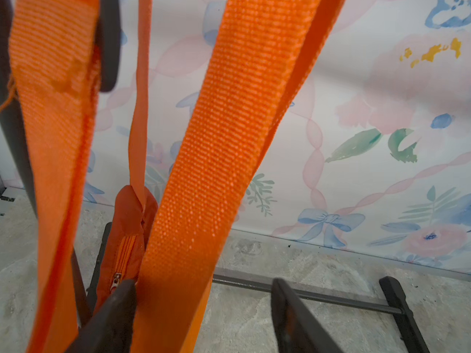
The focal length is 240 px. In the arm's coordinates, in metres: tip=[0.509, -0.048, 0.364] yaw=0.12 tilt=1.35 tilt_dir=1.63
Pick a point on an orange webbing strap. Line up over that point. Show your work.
Orange webbing strap: at (283, 7)
Going straight down, the gripper lands at: (204, 287)
Error right in the image ≈ -0.003 m
Error up in the image ≈ 0.026 m
Image right, in the arm's axes = (cos(yaw), sin(yaw)) = (cos(0.12), sin(0.12)) = (0.993, 0.120)
Image up, in the arm's axes = (-sin(yaw), cos(yaw)) = (-0.120, 0.993)
Move = error right × image right + error up × image up = -0.003 × (0.993, 0.120) + 0.026 × (-0.120, 0.993) = (-0.006, 0.025) m
Target = tip + move = (0.509, -0.048) + (-0.006, 0.025) = (0.503, -0.023) m
Length of the move = √((-0.006)² + 0.025²) = 0.026 m
Lined up to begin with (within 0.02 m)? 0.026 ≥ 0.02, so no
